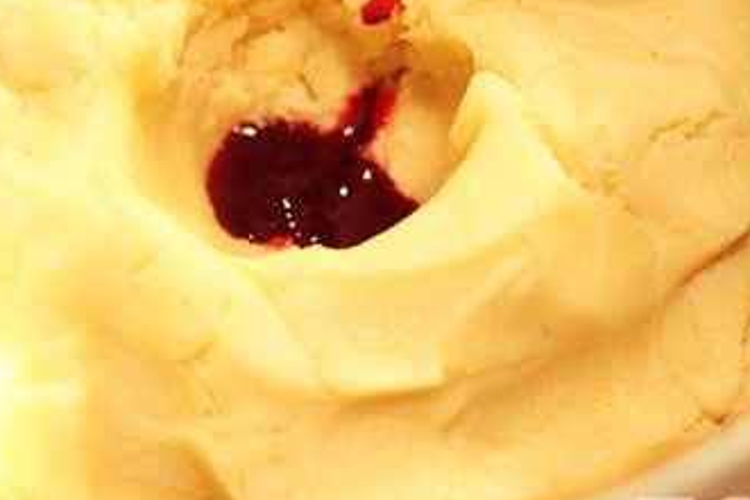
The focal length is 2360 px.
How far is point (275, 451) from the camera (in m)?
0.32
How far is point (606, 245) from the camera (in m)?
0.33
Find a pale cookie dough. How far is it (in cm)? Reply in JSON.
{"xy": [311, 349], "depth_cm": 32.0}
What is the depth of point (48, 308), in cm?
33.2
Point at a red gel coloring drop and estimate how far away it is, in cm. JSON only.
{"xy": [307, 179], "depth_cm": 37.4}
